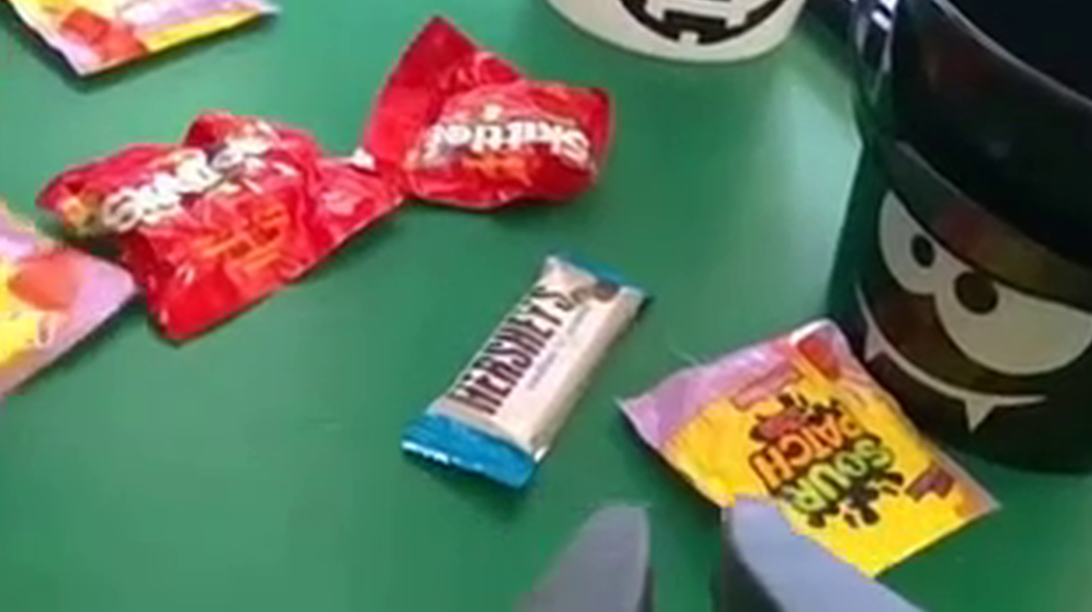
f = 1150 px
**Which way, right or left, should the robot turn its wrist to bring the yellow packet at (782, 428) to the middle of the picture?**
Right

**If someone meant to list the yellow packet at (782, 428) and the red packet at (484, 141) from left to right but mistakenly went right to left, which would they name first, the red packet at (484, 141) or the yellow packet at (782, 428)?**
The yellow packet

